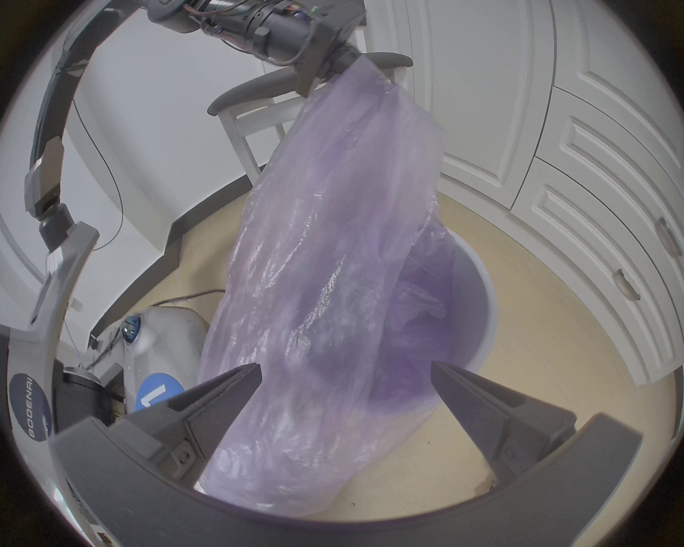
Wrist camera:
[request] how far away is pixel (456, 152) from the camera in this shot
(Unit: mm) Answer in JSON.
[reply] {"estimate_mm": 454}
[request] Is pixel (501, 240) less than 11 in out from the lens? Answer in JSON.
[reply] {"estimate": false}
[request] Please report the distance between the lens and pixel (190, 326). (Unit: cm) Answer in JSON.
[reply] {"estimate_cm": 19.9}
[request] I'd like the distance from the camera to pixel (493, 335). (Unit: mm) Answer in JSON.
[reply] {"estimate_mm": 127}
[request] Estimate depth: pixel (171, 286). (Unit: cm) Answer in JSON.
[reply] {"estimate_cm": 61.4}
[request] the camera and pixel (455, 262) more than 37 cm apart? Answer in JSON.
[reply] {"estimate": false}
